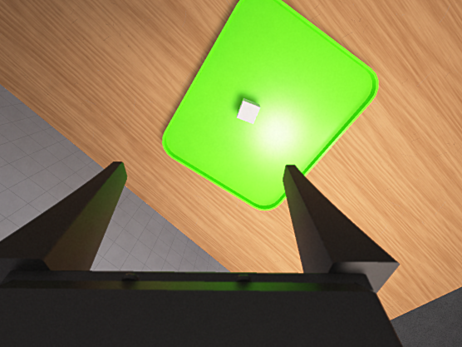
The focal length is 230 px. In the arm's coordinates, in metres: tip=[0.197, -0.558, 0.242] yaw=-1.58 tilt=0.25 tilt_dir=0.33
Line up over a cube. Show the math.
Cube: pixel (248, 111)
Spot straight below the gripper: (229, 103)
Error right in the image ≈ 0.028 m
Error up in the image ≈ -0.005 m
Image right, in the arm's axes = (cos(yaw), sin(yaw)) = (cos(-1.58), sin(-1.58)) = (-0.009, -1.000)
Image up, in the arm's axes = (-sin(yaw), cos(yaw)) = (1.000, -0.009)
Move = error right * image right + error up * image up = 0.028 * (-0.009, -1.000) + (-0.005) * (1.000, -0.009) = (-0.005, -0.028) m
Target = tip + move = (0.197, -0.558) + (-0.005, -0.028) = (0.192, -0.586) m
Length of the move = sqrt((-0.005)^2 + (-0.028)^2) = 0.028 m
Already lined up (within 0.02 m)? 0.028 >= 0.02, so no
